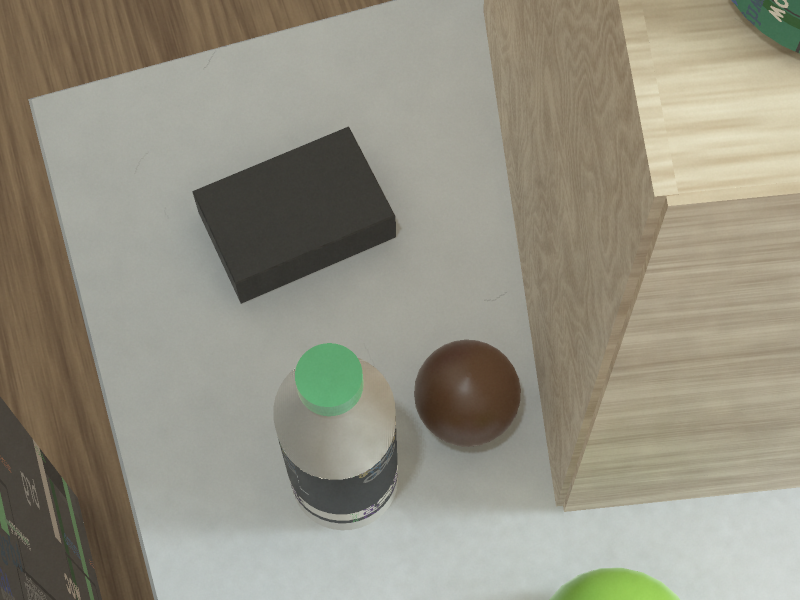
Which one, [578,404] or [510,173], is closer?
[578,404]

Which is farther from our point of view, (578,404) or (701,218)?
(578,404)

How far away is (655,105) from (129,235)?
46.2 cm

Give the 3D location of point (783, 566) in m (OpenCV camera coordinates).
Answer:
(0.202, 0.140, 0.816)

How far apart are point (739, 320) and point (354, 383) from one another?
0.590 feet

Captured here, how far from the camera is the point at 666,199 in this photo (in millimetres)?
486

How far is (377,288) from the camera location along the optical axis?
0.879 m

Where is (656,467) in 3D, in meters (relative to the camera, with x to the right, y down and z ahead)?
(0.127, 0.083, 0.765)

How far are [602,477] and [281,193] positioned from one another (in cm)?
24.4

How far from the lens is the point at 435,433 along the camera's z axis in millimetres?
815

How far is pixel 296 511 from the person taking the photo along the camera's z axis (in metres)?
0.830

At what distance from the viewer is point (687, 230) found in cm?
50.3

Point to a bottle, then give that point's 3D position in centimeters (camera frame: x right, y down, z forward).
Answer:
(338, 437), at (-2.8, 6.3, 70.6)

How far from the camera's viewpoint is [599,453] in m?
0.732

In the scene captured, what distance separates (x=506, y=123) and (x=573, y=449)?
0.746 ft

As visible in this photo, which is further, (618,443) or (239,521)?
(239,521)

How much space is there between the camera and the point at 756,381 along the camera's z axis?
0.656 m

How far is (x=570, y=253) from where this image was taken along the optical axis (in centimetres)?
68.1
